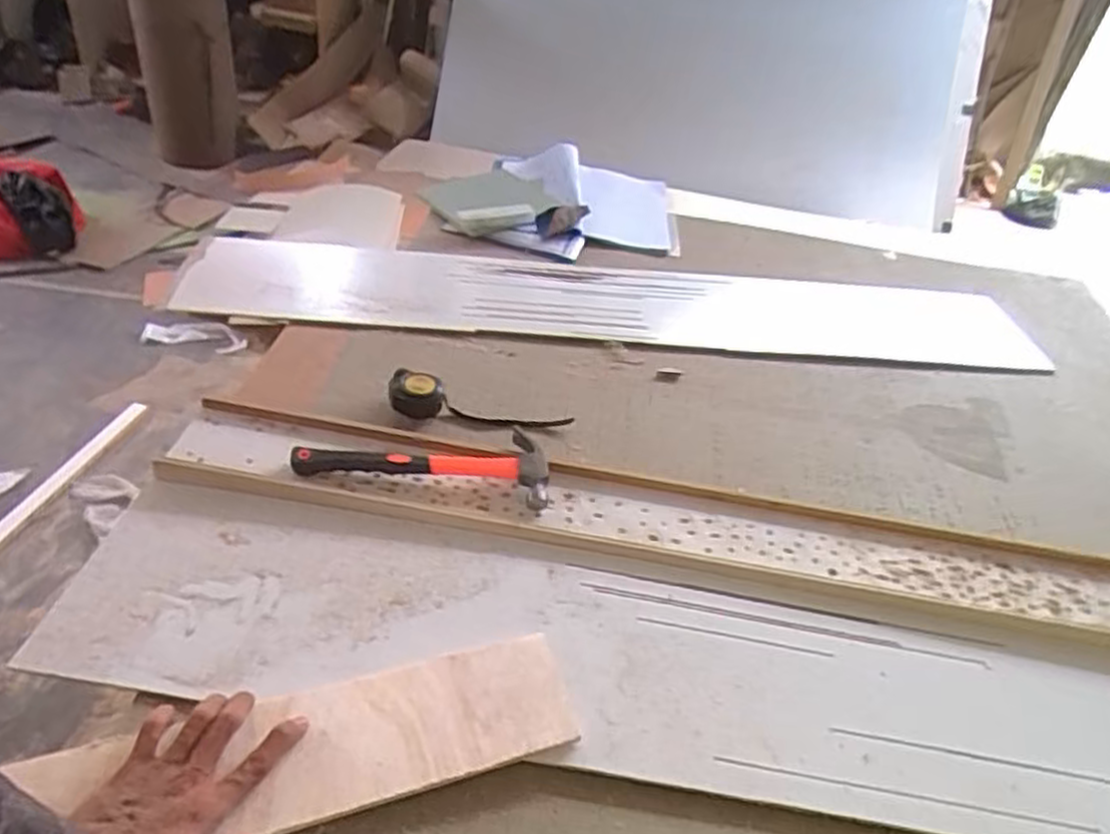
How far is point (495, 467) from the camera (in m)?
0.81
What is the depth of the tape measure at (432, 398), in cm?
91.8
